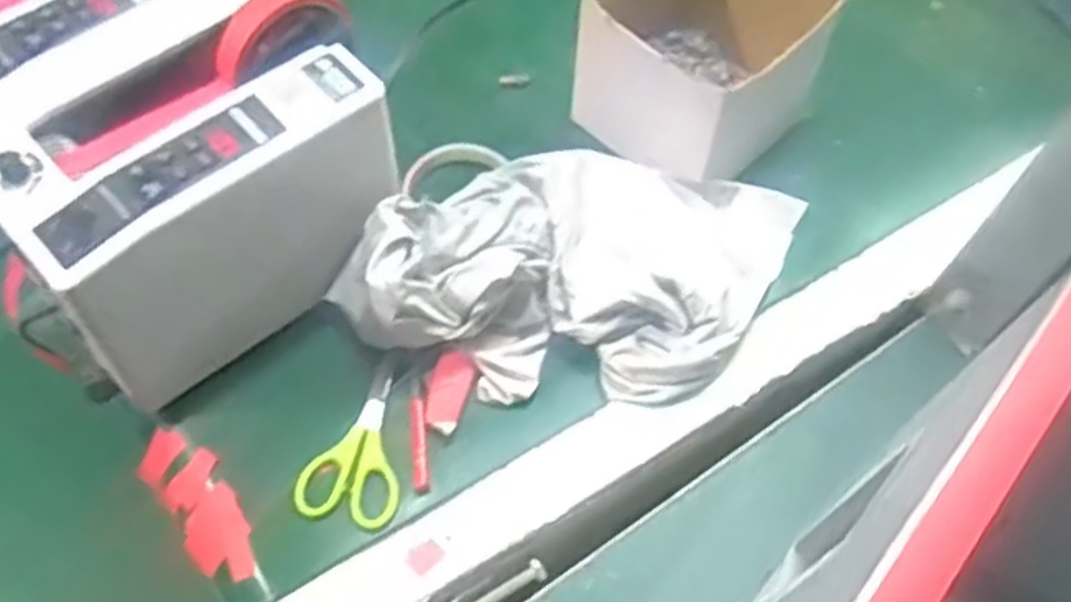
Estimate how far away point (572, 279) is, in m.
0.576
